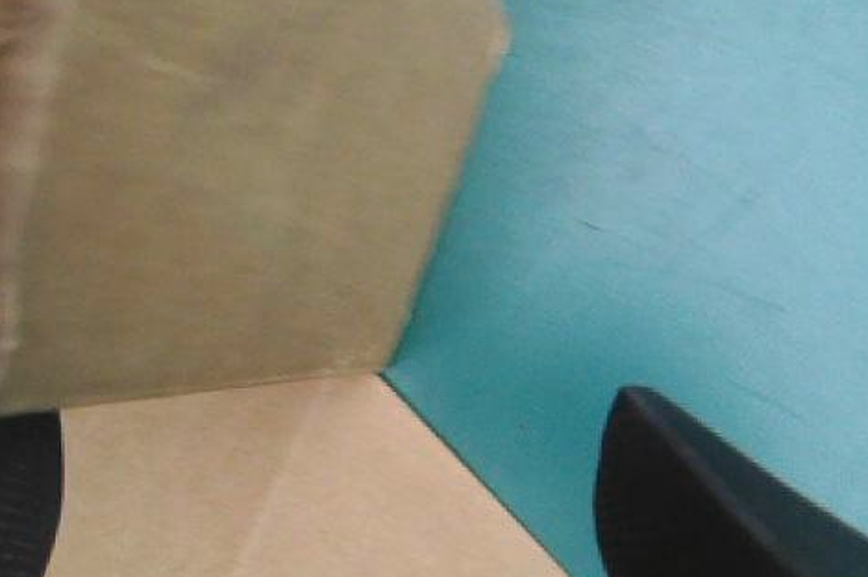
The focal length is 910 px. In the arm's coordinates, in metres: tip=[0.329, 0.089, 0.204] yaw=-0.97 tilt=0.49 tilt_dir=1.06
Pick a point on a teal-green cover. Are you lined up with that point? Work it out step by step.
Teal-green cover: at (682, 220)
Spot straight below the gripper: (430, 362)
Gap right in the picture ≈ 0.063 m
Gap up in the picture ≈ 0.039 m
Picture right, in the arm's axes = (cos(yaw), sin(yaw)) = (cos(-0.97), sin(-0.97)) = (0.565, -0.825)
Picture up, in the arm's axes = (-sin(yaw), cos(yaw)) = (0.825, 0.565)
Move = gap right × picture right + gap up × picture up = 0.063 × (0.565, -0.825) + 0.039 × (0.825, 0.565) = (0.068, -0.030) m
Goal = tip + move = (0.329, 0.089) + (0.068, -0.030) = (0.397, 0.059) m
Distance to move = √(0.068² + (-0.030)²) = 0.074 m
Lined up (within 0.02 m)? 0.074 ≥ 0.02, so no
